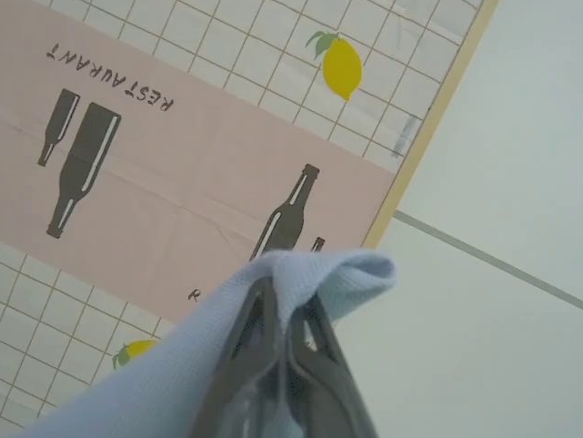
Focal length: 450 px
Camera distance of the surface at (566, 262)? About 765 millimeters from the camera.
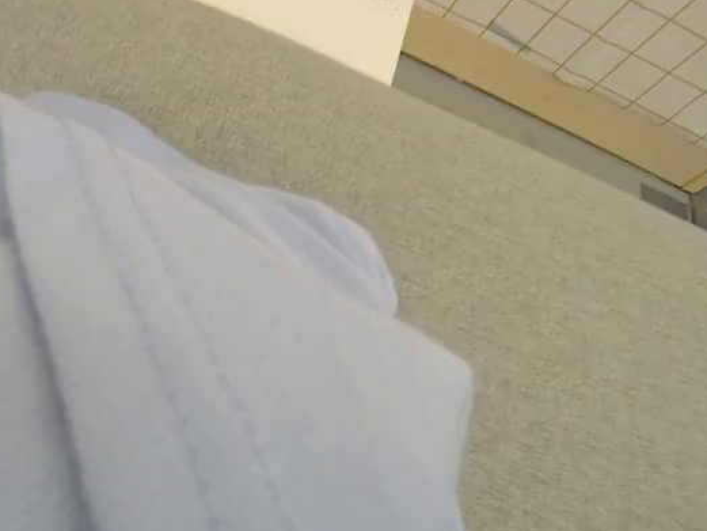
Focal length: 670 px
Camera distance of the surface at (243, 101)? About 279 millimeters from the camera.
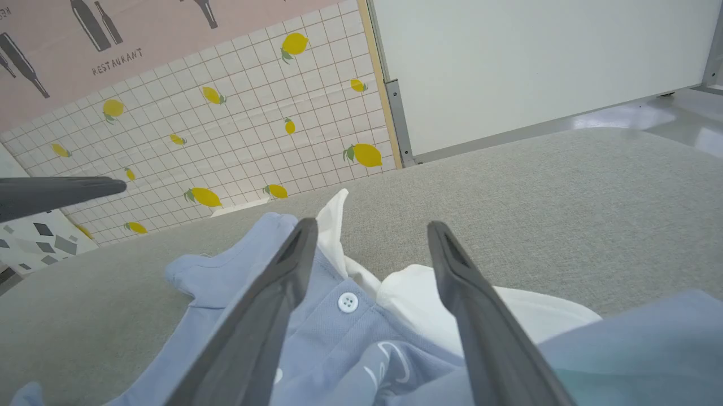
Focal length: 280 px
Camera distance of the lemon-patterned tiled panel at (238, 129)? About 859 millimeters from the camera.
